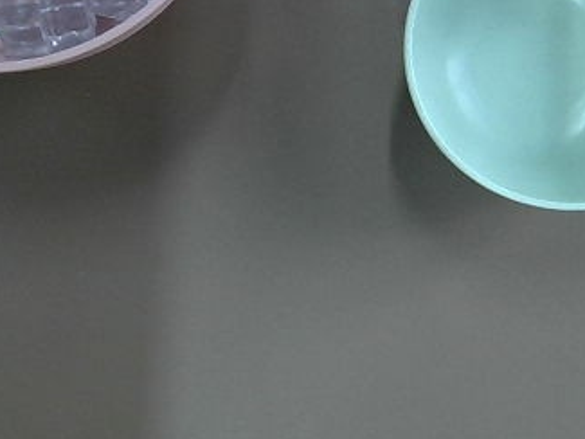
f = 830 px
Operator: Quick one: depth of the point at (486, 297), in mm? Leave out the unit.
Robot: 412
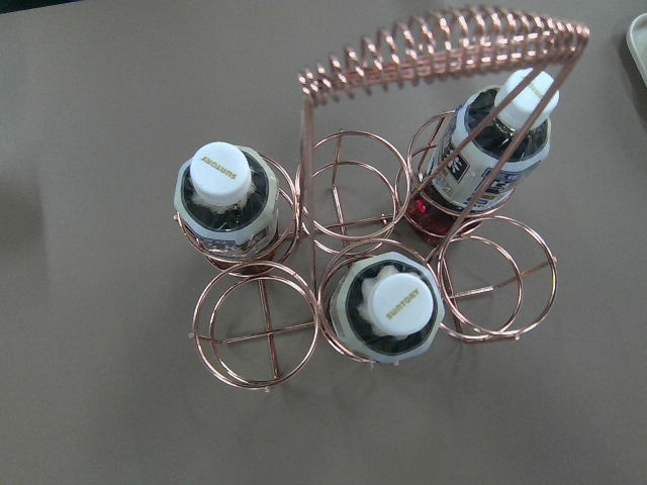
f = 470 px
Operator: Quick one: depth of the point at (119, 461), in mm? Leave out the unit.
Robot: 400
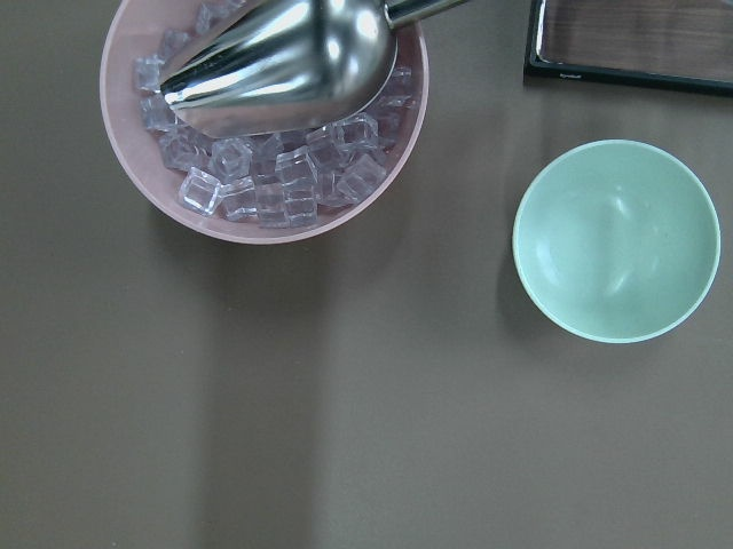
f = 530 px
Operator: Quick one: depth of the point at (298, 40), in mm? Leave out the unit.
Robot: 308
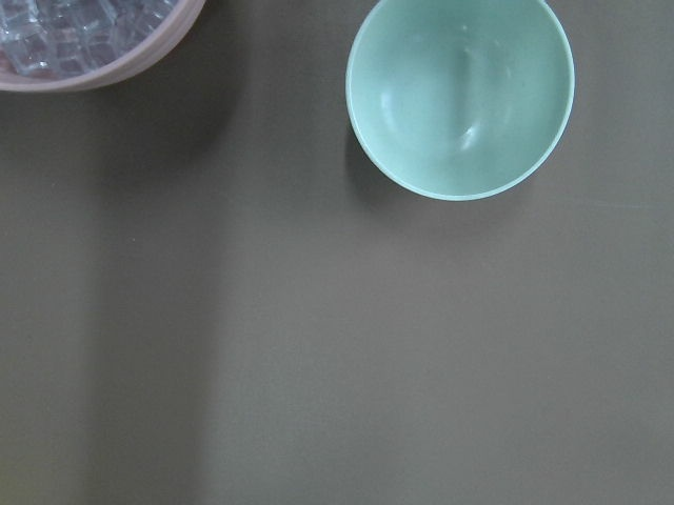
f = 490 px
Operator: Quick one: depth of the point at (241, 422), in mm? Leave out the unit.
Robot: 368
